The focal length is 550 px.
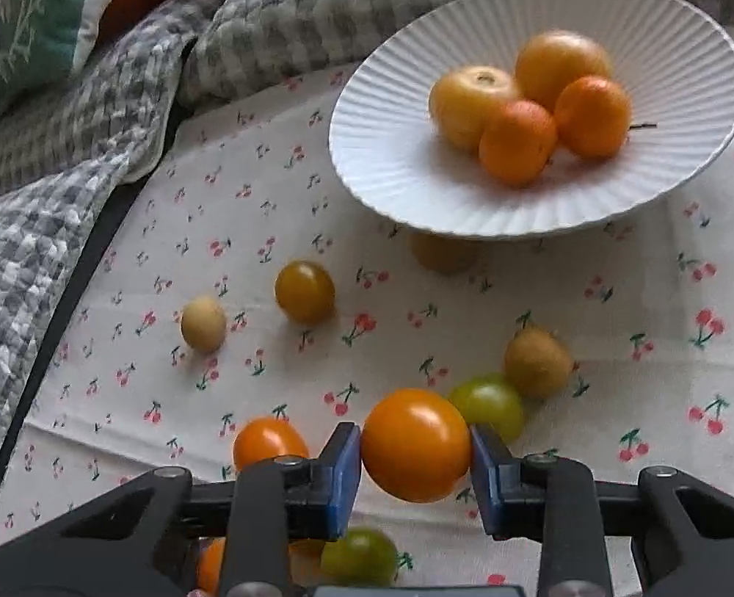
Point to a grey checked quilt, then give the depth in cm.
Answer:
(15, 267), 35.1 cm

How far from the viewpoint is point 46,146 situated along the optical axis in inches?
19.23

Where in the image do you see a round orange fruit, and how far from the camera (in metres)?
[417,447], 0.131 metres

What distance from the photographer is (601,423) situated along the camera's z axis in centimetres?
18.1

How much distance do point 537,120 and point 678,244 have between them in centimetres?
8.0

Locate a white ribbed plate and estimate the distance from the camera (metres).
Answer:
[390,179], 0.251 metres

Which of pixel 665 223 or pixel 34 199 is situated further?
pixel 34 199

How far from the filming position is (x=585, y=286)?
8.41 inches

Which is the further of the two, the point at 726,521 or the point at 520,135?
the point at 520,135

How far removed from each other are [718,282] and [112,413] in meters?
0.318

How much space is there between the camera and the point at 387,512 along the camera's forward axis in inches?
7.77

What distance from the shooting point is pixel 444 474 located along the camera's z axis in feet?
0.430

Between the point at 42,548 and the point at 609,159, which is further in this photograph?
the point at 609,159

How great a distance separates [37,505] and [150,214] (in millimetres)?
224

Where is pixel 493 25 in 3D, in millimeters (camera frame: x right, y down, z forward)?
(74, -168, 298)

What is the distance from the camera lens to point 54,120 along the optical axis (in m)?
0.484

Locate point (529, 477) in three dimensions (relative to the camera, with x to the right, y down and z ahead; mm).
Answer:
(31, 35, 99)

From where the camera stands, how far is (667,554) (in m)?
0.064

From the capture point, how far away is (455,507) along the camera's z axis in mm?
188

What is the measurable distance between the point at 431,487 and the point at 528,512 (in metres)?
0.042
